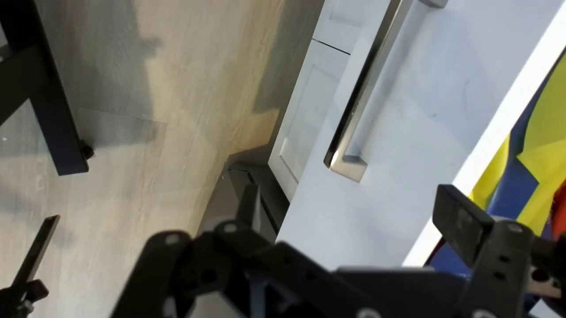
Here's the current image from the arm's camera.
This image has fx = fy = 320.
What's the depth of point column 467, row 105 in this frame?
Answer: 0.413 metres.
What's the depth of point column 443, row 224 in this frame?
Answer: 0.150 metres.
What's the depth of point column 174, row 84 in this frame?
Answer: 0.889 metres.
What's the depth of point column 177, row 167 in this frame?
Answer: 1.014 metres.
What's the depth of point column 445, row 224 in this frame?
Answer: 0.147 metres.
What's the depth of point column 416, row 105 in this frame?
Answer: 0.488 metres.
